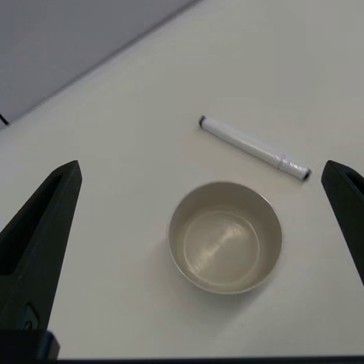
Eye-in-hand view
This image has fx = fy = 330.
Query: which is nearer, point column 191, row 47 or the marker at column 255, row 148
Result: The nearer one is the marker at column 255, row 148.
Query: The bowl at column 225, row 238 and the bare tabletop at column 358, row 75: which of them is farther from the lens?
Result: The bare tabletop is more distant.
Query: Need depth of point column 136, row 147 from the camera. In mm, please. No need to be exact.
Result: 431 millimeters or so.
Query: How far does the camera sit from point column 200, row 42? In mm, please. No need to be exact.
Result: Somewhere near 500 millimeters.
